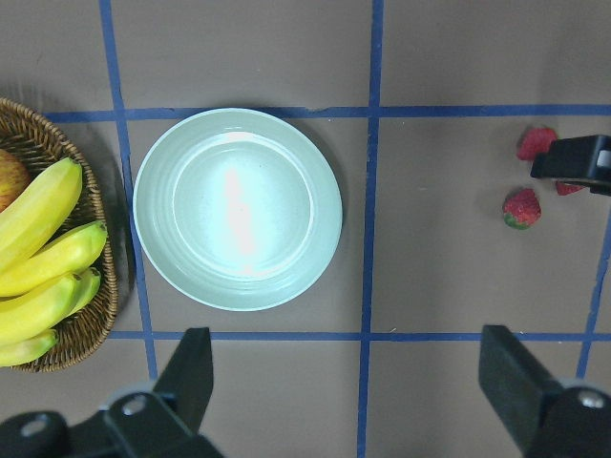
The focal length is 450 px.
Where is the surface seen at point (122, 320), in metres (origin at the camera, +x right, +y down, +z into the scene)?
(-0.207, 0.101, 0.485)

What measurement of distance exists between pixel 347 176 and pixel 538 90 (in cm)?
18.9

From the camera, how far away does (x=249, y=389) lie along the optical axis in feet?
1.67

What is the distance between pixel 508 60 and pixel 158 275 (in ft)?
1.30

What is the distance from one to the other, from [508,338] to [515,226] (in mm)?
321

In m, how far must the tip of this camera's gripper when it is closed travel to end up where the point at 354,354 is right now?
0.35

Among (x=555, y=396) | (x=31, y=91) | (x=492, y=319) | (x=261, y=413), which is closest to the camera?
(x=555, y=396)

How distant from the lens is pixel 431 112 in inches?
16.21

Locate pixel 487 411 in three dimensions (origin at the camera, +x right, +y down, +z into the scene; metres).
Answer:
(0.199, 0.211, 0.510)

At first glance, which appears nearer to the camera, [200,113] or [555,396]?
[555,396]

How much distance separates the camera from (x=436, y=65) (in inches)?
15.73

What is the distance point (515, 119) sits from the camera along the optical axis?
412 millimetres

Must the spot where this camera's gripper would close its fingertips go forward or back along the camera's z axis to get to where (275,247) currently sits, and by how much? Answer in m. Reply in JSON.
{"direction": "forward", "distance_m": 0.287}

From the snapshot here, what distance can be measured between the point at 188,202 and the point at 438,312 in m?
0.28

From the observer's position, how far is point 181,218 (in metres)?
0.44

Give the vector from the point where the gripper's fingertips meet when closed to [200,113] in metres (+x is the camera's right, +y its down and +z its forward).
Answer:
(-0.110, -0.139, 0.232)

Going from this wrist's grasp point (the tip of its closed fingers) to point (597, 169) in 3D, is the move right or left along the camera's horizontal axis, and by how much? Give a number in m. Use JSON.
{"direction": "right", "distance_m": 0.157}

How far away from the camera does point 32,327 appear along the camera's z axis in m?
0.39

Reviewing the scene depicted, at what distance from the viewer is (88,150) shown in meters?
0.43

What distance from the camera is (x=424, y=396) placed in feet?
1.66

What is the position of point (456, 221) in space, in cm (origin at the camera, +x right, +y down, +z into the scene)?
(14.2, -0.6, 44.3)

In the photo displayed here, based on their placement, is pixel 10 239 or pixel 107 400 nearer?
pixel 10 239

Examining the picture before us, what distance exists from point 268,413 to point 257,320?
12.2cm

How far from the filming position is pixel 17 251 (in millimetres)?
373

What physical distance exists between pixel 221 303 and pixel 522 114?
13.34 inches

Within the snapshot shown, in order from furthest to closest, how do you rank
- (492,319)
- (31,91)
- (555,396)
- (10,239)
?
1. (492,319)
2. (31,91)
3. (10,239)
4. (555,396)

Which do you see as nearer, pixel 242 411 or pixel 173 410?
pixel 173 410
